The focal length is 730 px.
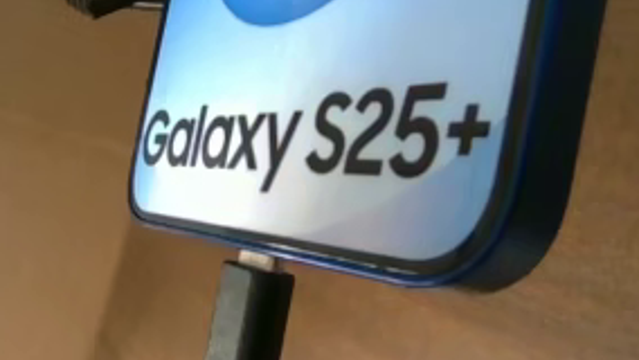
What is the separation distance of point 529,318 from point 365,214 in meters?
0.348

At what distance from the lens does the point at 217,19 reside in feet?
0.340

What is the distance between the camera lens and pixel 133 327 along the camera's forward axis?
2.574ft

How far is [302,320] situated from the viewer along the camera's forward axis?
55.1 centimetres

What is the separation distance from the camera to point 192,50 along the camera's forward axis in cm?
10.7

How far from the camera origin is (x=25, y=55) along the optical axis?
75.9 cm

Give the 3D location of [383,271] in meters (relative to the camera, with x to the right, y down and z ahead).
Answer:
(0.006, 0.008, 0.069)

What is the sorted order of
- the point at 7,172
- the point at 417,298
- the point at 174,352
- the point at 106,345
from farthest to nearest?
1. the point at 106,345
2. the point at 7,172
3. the point at 174,352
4. the point at 417,298

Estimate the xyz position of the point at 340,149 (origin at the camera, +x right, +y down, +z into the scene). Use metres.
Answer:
(0.002, -0.003, 0.077)

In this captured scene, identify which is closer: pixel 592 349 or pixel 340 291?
pixel 592 349

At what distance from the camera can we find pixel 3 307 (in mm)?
798

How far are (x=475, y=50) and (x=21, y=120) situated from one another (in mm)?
782

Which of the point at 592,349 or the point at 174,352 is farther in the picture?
the point at 174,352

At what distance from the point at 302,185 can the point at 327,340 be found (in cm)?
45.5

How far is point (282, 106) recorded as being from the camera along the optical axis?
8.6cm

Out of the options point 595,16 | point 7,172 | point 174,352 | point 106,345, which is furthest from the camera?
point 106,345

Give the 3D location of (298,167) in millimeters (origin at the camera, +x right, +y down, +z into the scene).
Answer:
(-3, -1, 81)

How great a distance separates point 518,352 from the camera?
395mm

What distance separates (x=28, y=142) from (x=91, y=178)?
83 millimetres

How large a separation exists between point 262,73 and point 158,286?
70.3 centimetres

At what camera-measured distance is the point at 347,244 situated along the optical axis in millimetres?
73

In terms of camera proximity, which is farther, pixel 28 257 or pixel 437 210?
pixel 28 257
